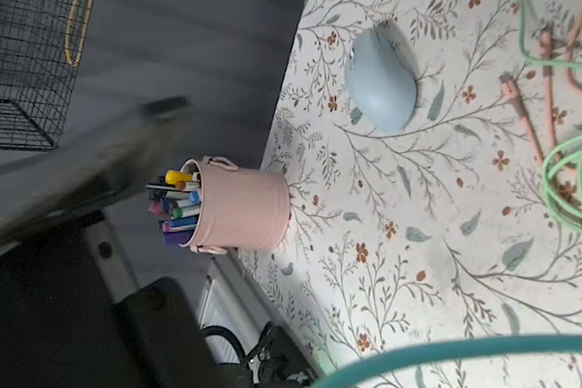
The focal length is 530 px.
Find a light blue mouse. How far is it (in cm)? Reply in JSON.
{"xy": [382, 84], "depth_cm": 49.1}
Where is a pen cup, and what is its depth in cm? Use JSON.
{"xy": [247, 201], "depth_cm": 61.3}
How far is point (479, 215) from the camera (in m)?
0.41
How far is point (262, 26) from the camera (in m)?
0.73
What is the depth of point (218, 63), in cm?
71.9
